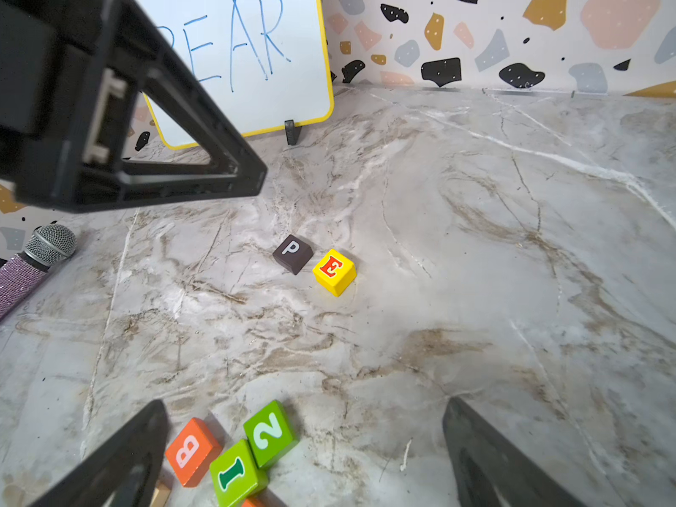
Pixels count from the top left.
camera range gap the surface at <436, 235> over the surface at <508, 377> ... 7 centimetres
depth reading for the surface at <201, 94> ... 10 centimetres
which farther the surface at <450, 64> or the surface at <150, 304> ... the surface at <450, 64>
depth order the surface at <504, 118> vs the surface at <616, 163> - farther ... the surface at <504, 118>
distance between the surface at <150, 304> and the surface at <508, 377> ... 34 centimetres
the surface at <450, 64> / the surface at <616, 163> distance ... 24 centimetres
